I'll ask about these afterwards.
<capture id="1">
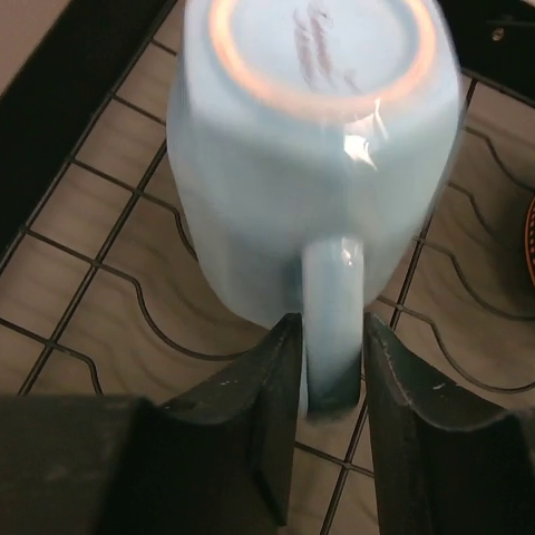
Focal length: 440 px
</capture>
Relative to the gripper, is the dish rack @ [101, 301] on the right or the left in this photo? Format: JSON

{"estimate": "left"}

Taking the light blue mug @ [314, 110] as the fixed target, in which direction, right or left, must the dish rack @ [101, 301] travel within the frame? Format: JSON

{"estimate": "right"}

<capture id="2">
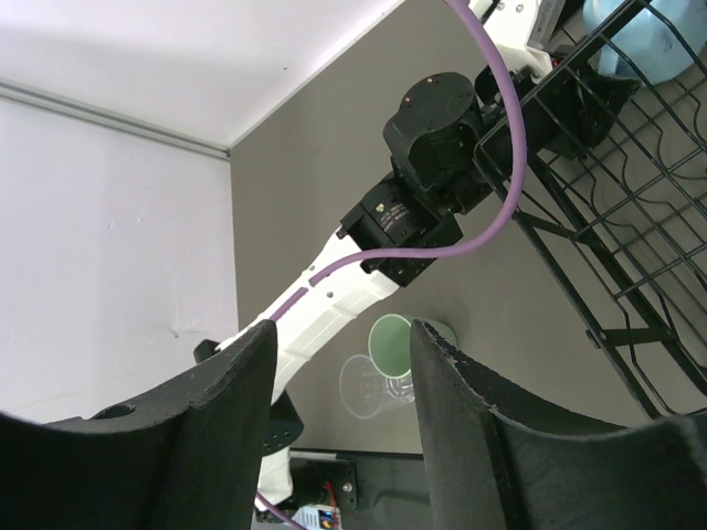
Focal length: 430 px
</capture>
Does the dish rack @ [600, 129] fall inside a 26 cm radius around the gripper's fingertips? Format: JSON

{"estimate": false}

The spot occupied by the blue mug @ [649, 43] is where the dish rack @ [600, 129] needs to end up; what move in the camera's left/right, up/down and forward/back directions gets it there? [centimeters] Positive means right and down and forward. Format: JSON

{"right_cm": 3.5, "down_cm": -6.9, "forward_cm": -1.1}

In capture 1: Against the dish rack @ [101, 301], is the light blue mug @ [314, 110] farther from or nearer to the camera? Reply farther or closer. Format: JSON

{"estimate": "closer"}

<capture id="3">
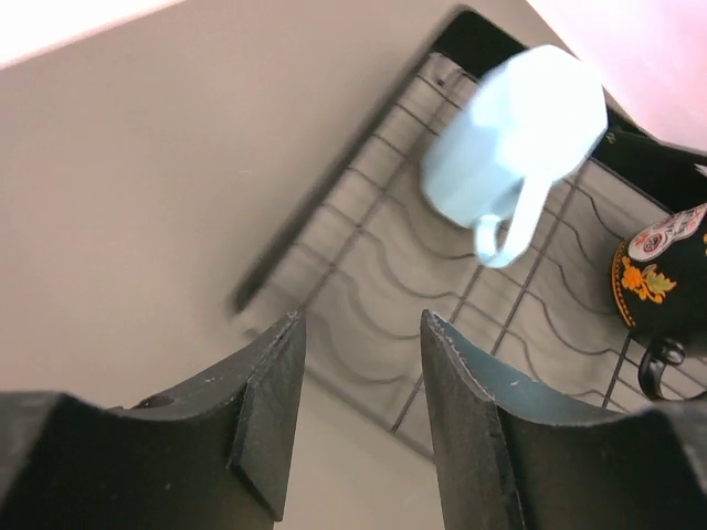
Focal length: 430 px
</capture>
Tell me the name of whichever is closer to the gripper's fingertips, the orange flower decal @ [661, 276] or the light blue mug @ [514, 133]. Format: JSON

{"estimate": "light blue mug"}

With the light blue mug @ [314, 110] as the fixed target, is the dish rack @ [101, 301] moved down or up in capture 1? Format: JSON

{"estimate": "up"}

